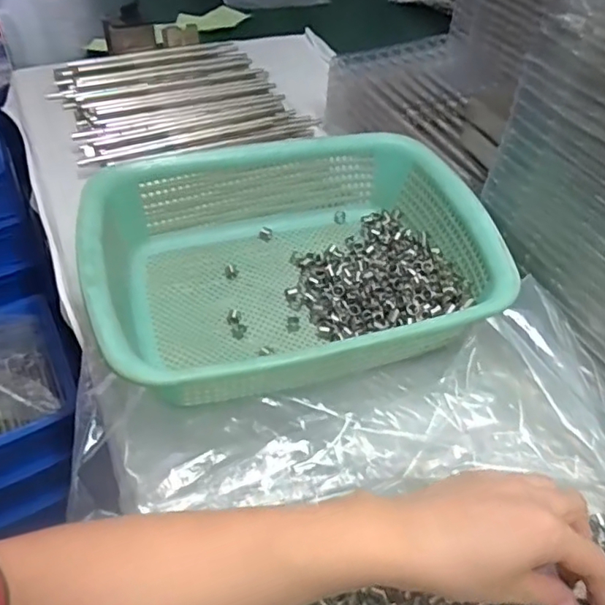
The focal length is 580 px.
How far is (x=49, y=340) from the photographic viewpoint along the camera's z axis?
1.071 metres

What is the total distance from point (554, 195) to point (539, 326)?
9.3 centimetres

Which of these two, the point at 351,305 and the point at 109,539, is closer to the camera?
the point at 109,539

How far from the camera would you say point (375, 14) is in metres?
1.011

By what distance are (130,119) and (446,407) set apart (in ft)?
1.585

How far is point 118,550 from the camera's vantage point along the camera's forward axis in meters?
0.294

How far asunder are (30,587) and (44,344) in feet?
2.813

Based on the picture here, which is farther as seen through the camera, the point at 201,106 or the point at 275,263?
the point at 201,106

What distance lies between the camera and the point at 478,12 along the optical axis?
2.192ft

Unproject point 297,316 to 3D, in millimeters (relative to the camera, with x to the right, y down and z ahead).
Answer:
(-4, 11, 479)

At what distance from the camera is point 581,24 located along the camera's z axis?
344 millimetres

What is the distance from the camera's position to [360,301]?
47.4 cm

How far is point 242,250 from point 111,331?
18.1cm

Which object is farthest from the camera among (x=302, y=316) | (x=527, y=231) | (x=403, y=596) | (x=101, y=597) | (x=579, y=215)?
(x=302, y=316)

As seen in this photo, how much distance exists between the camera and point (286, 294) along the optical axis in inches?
19.29

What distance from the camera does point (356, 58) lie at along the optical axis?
2.201ft

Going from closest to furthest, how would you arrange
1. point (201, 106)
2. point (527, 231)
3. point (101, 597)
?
point (101, 597), point (527, 231), point (201, 106)

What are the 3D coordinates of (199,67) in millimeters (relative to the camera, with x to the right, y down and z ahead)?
(-131, -298, 757)

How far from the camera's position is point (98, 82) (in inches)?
28.76

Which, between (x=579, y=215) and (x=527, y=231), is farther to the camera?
(x=527, y=231)

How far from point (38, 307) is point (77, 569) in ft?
3.008

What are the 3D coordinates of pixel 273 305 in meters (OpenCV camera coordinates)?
(-0.024, 0.002, 0.486)

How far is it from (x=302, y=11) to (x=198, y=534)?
975mm
